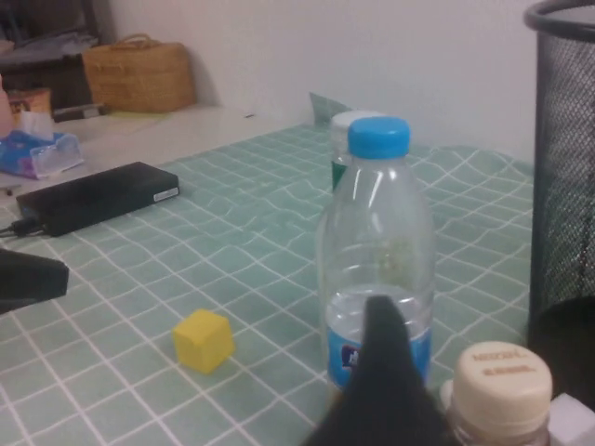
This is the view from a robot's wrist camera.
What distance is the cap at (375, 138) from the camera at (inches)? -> 10.7 in
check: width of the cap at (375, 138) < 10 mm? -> no
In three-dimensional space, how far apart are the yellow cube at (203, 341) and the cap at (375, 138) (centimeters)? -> 21.9 cm
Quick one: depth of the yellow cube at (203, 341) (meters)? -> 0.417 m
